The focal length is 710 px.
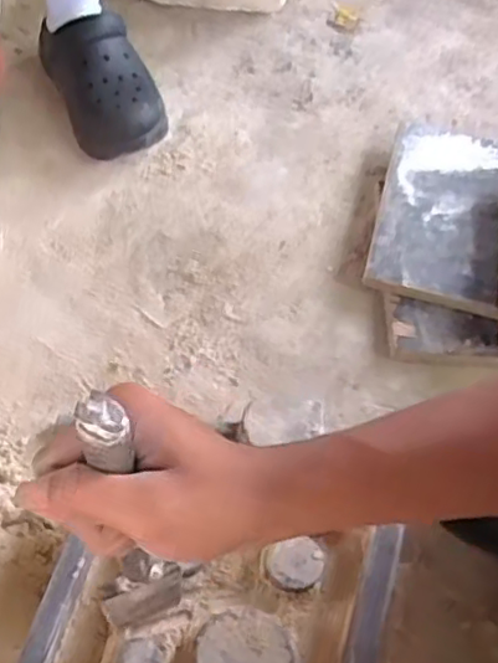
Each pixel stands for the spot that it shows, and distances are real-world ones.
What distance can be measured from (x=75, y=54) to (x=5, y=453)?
488mm

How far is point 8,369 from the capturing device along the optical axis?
73.9 cm

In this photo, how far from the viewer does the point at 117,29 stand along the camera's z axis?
88.5cm

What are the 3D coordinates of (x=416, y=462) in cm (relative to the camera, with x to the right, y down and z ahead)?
(7.1, 5.8, 31.9)

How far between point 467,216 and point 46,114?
1.716 feet

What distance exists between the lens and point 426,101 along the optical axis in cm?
102.2

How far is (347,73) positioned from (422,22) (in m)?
0.149

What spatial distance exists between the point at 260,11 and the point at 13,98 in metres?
0.366

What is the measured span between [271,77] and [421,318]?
1.362 ft

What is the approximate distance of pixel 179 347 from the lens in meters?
0.777

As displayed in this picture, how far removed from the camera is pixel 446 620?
648 mm

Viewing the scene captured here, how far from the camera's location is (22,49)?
100.7cm

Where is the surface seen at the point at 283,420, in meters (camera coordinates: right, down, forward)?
(0.031, 0.088, 0.695)

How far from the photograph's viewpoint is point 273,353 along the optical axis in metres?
0.780

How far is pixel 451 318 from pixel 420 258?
0.074 metres

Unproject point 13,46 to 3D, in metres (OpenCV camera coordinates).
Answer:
(-0.324, -0.381, 1.003)

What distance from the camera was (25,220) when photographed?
84.0cm

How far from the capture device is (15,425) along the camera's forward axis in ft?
2.302
